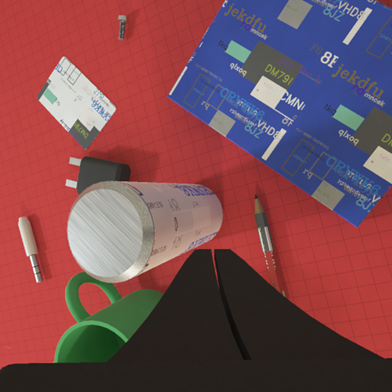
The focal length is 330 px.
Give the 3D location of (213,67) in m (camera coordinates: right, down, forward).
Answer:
(0.013, -0.098, 0.252)

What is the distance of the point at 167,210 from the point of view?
0.184m

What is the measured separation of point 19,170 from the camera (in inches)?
14.38

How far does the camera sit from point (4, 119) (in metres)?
0.371

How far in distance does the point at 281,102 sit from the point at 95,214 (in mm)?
151

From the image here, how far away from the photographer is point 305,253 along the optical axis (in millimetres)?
263

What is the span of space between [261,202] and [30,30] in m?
0.305

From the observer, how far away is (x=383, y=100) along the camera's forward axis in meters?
0.213

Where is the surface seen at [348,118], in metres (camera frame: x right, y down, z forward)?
(0.102, -0.052, 0.220)

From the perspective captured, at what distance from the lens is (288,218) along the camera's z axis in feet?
0.875

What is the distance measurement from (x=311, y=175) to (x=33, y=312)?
0.321 metres

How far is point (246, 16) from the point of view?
0.243 meters

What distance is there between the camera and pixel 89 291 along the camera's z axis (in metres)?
0.336

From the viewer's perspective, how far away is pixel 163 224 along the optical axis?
174 millimetres

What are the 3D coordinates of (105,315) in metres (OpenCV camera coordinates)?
(-0.068, 0.090, 0.249)
